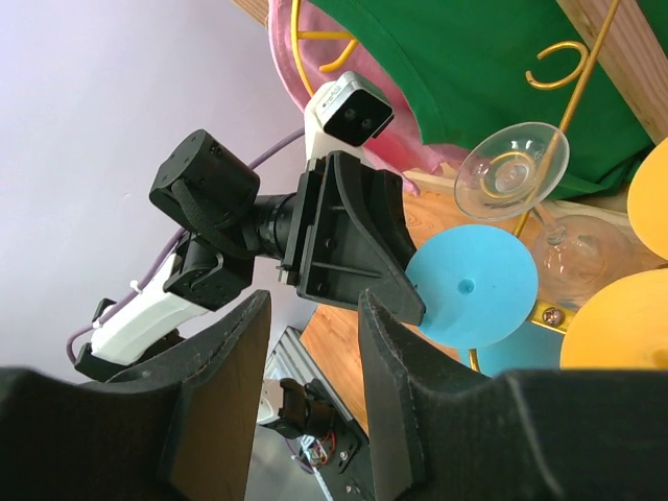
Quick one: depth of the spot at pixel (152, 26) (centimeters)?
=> The camera is 72.3 centimeters from the spot at pixel (152, 26).
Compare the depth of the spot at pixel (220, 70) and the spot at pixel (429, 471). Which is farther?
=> The spot at pixel (220, 70) is the more distant one.
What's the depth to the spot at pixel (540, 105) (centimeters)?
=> Somewhere near 41.5 centimeters.
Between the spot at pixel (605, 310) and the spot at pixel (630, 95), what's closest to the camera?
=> The spot at pixel (605, 310) sits closer.
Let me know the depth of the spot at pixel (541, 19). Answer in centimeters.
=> The depth is 35.9 centimeters.
